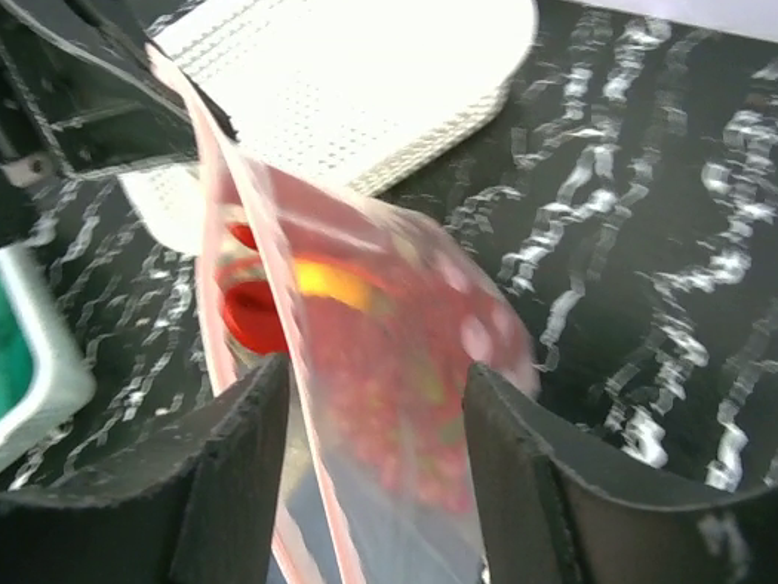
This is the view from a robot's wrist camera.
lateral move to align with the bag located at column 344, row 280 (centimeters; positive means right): -1
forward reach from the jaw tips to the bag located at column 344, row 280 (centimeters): 8
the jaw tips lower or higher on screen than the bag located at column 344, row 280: lower
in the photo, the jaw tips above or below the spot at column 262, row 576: above
